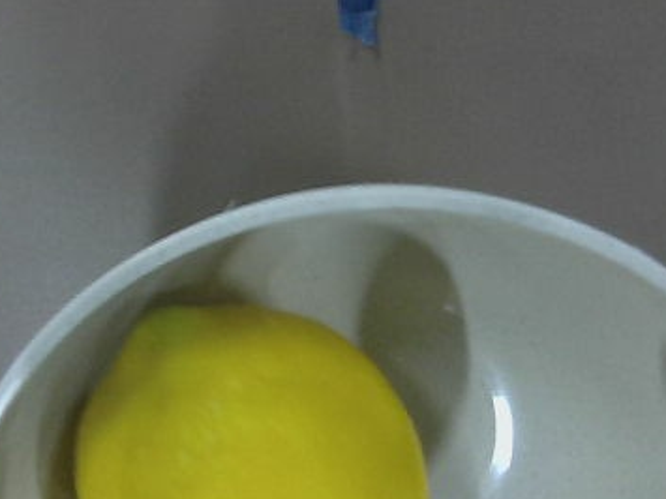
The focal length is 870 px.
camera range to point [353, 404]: 163 millimetres.
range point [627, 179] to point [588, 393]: 49 millimetres.
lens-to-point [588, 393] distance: 193 millimetres.
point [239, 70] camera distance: 194 millimetres.
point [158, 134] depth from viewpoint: 197 millimetres.
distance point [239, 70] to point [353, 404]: 79 millimetres.
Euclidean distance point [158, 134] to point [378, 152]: 50 millimetres.
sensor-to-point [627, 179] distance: 200 millimetres.
